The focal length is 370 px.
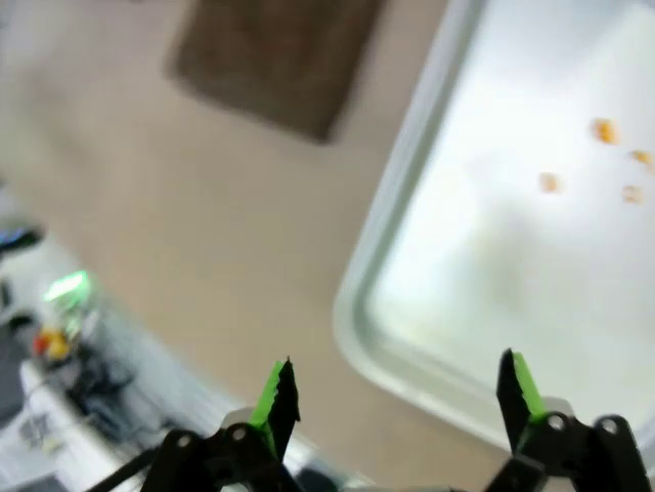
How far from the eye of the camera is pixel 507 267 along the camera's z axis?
0.220 meters

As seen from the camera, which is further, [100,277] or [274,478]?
[100,277]

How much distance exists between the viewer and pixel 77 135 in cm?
37.1

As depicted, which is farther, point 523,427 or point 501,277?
point 501,277

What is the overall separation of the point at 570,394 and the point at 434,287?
0.432 feet

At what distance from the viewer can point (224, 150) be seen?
286 millimetres

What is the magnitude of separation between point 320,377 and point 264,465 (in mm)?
228

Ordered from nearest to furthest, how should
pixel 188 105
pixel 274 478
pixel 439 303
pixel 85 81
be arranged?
pixel 274 478, pixel 439 303, pixel 188 105, pixel 85 81

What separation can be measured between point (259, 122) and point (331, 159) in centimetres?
6.5

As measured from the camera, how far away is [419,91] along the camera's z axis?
0.217 meters

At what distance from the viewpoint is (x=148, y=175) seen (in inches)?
12.96

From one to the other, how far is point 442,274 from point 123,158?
323 millimetres

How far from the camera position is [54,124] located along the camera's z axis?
392 millimetres

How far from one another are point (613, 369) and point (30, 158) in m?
0.747

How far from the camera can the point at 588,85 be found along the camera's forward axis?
17.2cm

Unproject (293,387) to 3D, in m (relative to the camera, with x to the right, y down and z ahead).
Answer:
(-0.010, 0.046, 0.126)

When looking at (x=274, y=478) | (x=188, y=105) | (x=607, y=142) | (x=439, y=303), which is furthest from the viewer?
(x=188, y=105)

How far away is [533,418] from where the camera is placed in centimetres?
8.1

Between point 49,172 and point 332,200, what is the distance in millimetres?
432

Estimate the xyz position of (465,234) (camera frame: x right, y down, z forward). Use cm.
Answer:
(9.2, -1.5, 22.7)

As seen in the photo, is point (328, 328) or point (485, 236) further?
point (328, 328)

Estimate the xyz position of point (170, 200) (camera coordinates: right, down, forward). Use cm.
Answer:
(-14.0, -5.2, 32.3)

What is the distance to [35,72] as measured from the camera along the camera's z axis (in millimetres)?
401
